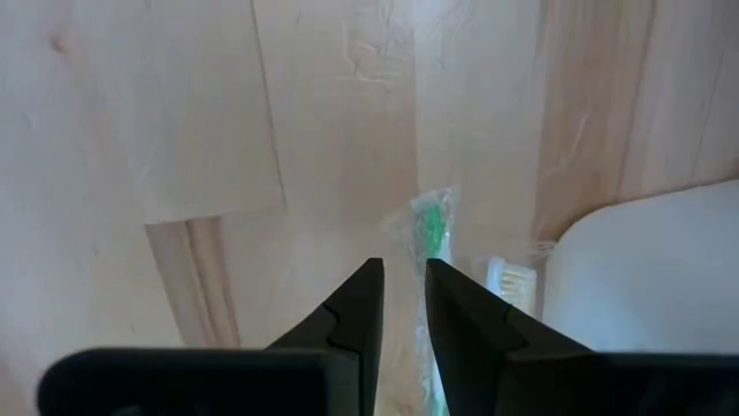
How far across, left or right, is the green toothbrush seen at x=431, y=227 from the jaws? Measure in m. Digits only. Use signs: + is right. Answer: 0.011
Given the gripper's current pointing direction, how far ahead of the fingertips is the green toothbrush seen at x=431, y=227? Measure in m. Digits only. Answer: 0.027
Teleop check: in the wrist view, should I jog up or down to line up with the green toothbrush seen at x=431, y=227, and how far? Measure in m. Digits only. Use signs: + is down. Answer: -0.003
